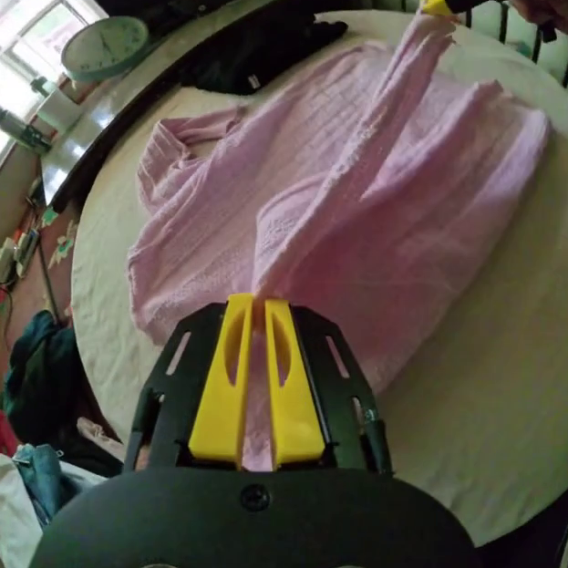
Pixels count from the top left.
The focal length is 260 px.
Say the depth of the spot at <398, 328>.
208 mm

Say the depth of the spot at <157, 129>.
353 mm

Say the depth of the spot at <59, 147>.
579 mm

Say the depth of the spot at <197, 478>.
44 mm

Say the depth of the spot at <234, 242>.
282 mm

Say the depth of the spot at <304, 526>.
38 mm

